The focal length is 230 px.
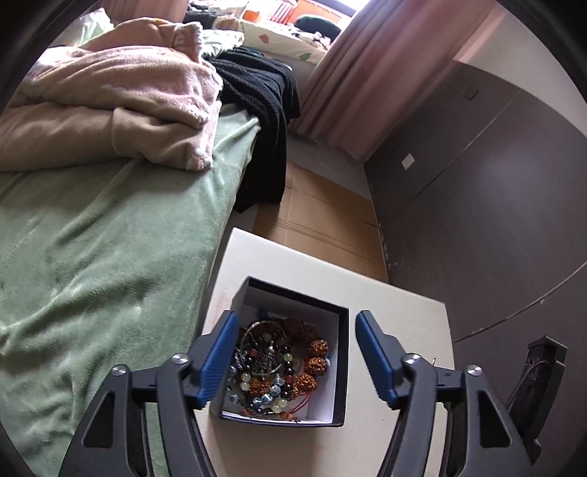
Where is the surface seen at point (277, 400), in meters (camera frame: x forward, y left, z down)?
(0.159, 0.015, 0.120)

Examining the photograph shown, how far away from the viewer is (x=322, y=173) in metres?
1.289

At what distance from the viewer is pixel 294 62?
3.373 ft

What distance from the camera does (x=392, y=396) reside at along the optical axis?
63 millimetres

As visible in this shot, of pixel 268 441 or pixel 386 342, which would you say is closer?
pixel 386 342

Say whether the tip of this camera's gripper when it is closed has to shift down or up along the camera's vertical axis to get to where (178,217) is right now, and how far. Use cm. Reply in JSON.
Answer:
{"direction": "up", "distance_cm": 7.9}

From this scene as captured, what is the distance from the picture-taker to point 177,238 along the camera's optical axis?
22.8cm

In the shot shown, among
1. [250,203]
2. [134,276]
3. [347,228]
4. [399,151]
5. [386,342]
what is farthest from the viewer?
[399,151]

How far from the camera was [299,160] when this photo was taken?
49.48 inches

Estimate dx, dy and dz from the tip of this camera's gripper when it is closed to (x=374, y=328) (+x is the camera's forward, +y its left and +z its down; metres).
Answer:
(-0.033, -0.037, 0.000)

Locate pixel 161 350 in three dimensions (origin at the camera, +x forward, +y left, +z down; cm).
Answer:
(16.6, 12.2, 8.7)

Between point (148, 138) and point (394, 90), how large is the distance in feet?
4.718

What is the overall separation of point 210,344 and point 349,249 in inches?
39.03

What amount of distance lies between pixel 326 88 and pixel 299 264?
128.7 centimetres

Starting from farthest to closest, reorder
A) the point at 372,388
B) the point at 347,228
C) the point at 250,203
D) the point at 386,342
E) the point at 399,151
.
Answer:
the point at 399,151, the point at 347,228, the point at 250,203, the point at 372,388, the point at 386,342

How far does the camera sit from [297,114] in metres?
0.966

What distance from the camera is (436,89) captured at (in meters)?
0.933

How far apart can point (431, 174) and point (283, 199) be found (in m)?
0.756

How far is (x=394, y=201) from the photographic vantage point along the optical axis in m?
1.176

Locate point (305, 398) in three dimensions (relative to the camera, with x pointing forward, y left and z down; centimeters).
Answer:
(18.8, -1.0, 13.9)

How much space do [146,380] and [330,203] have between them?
1169 millimetres

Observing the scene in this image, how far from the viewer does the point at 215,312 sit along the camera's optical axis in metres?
0.207

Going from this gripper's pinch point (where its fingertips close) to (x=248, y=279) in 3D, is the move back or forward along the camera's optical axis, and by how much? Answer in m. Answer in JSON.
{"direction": "forward", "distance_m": 0.047}

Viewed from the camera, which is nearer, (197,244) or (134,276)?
(134,276)

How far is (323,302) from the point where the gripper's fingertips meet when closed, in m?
0.080

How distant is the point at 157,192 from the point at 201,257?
11.0 cm

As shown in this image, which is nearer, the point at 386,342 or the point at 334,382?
the point at 386,342
